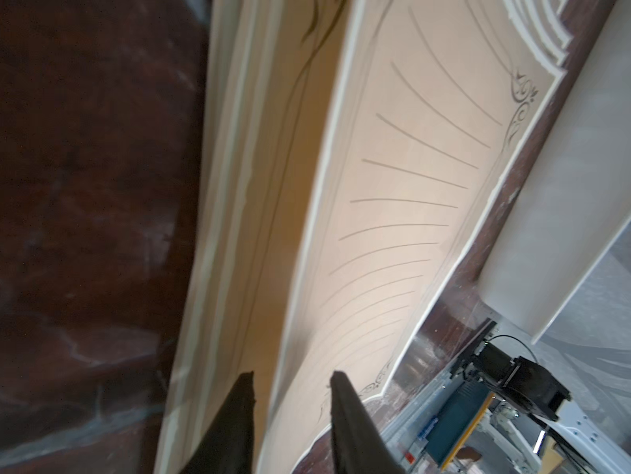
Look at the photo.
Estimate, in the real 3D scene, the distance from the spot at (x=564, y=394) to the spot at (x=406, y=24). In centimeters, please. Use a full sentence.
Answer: As the crow flies, the spot at (x=564, y=394) to the spot at (x=406, y=24) is 72.3 centimeters.
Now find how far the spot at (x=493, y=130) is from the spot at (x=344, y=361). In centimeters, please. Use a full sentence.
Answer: The Euclidean distance from the spot at (x=344, y=361) to the spot at (x=493, y=130) measures 14.6 centimeters.
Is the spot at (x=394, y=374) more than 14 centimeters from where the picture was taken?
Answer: yes
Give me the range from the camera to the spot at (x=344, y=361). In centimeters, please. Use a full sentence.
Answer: In camera coordinates, the spot at (x=344, y=361) has a depth of 16.3 centimeters.
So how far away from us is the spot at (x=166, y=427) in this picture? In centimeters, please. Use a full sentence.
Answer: The distance between the lens and the spot at (x=166, y=427) is 8.4 centimeters.
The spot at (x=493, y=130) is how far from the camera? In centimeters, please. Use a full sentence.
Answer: The scene depth at the spot at (x=493, y=130) is 14.9 centimeters.
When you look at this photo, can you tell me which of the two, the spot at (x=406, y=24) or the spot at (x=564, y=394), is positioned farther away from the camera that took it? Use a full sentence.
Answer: Depth comparison of the spot at (x=406, y=24) and the spot at (x=564, y=394): the farther is the spot at (x=564, y=394).
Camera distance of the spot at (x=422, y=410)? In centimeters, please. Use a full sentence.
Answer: The depth of the spot at (x=422, y=410) is 56.4 centimeters.
